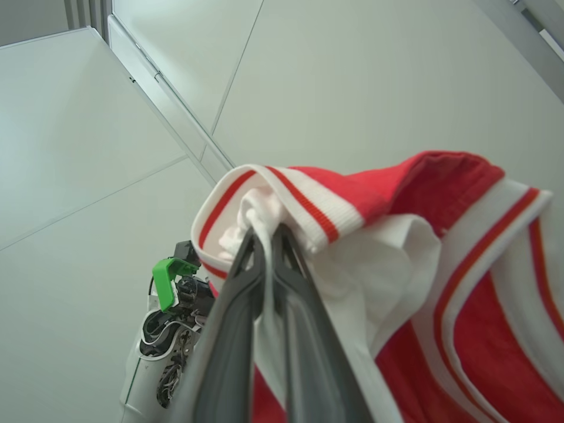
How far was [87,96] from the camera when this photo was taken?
834 mm

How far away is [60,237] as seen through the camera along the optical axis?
0.694 m

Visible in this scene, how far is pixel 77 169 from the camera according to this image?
0.761 meters

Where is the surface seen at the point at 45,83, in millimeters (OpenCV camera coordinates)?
(-699, -380, 784)

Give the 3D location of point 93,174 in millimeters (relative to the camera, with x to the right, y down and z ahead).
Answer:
(-535, -106, 779)

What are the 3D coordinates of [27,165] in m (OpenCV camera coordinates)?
(-0.676, -0.122, 0.705)

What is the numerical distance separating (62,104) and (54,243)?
418 millimetres

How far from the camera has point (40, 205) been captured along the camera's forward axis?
0.694 meters

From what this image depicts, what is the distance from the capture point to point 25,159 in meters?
0.707

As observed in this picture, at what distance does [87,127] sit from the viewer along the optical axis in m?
0.807

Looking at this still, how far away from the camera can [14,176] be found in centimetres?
68.8

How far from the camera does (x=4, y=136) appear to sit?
2.299ft

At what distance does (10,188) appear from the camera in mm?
677
